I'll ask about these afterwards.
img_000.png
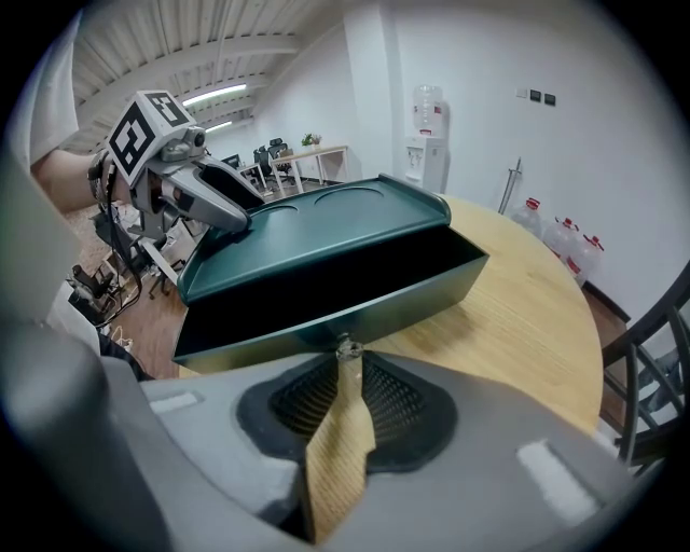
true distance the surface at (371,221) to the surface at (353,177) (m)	2.63
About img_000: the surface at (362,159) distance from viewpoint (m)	1.72
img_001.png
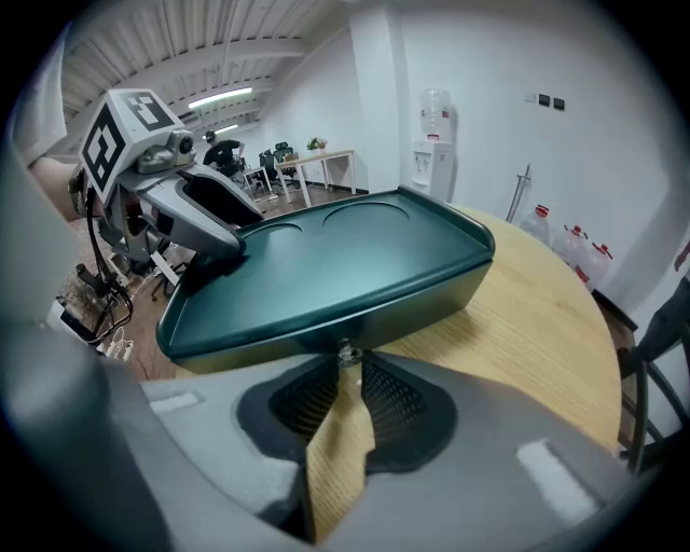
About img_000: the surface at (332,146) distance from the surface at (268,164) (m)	2.74
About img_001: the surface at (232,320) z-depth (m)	0.08
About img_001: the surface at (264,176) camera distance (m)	3.67
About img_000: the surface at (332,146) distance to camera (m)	2.19
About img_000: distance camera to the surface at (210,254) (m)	0.13
